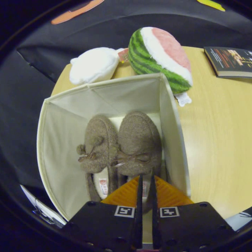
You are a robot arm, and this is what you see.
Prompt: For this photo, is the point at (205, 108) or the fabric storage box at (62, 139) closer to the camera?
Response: the fabric storage box at (62, 139)

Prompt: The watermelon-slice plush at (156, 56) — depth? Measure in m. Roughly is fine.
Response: 0.19 metres

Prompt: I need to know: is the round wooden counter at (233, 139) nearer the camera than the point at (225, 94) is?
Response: yes

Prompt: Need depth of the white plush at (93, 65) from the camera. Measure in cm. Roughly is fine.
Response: 26 centimetres

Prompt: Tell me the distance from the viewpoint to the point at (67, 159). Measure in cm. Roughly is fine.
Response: 21 centimetres

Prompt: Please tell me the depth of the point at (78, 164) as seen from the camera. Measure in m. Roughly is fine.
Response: 0.23 metres

